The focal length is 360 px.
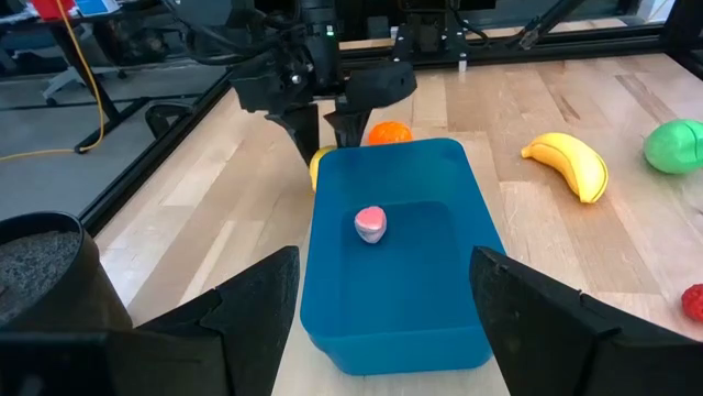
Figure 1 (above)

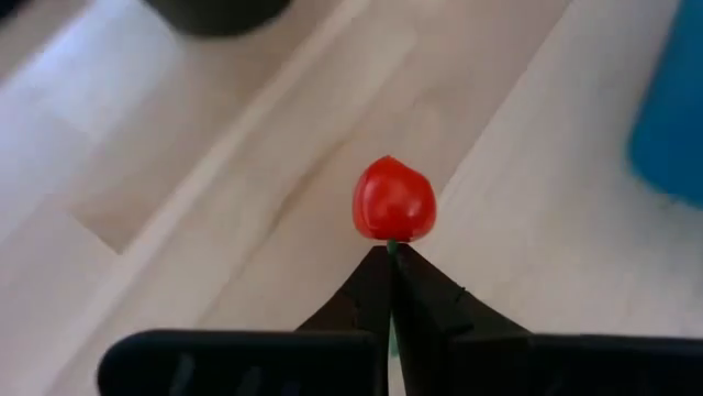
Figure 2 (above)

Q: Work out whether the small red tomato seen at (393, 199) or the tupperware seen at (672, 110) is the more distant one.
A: the tupperware
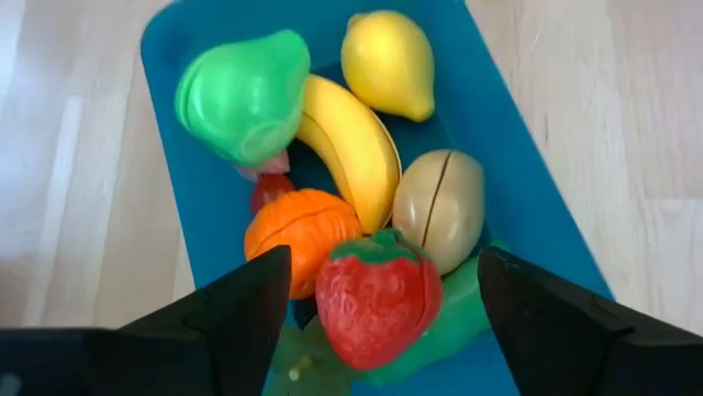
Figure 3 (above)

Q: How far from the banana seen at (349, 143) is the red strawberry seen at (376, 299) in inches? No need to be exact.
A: 3 inches
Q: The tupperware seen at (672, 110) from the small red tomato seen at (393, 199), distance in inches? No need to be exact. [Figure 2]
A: 5 inches
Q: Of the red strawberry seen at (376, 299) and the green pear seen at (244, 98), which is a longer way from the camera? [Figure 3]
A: the green pear
